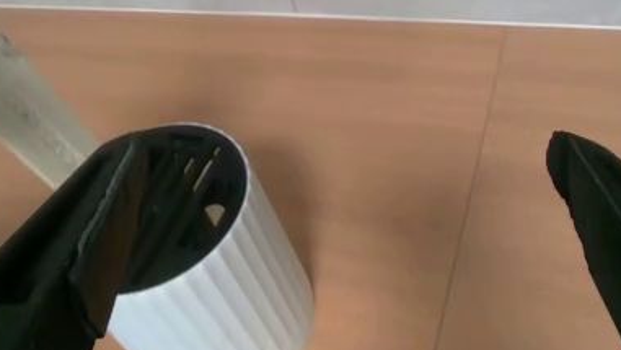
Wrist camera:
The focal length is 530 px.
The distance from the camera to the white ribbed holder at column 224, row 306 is 0.361 metres.
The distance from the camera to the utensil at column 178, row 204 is 0.365 metres.
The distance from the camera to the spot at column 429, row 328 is 0.480 metres.
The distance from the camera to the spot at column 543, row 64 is 0.676 metres.
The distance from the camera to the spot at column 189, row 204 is 0.364 metres.
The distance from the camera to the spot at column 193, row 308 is 0.346 metres.
